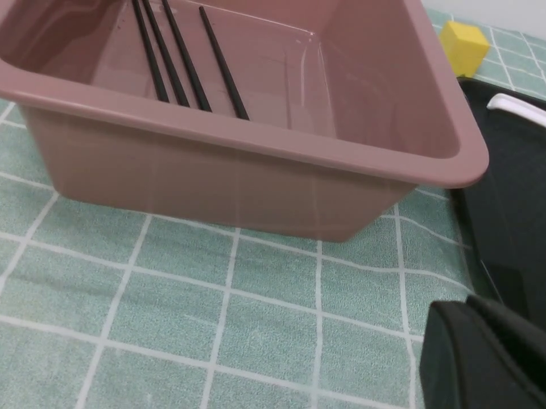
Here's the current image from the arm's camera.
Along the optical axis, what's the offset from pixel (514,356) to the container located at (240,133)?
100 millimetres, approximately.

depth from camera for pixel (22,320)
Its depth is about 205 millimetres.

how about pixel (434,78), is it farther than 600 millimetres from the camera
(Y/N)
N

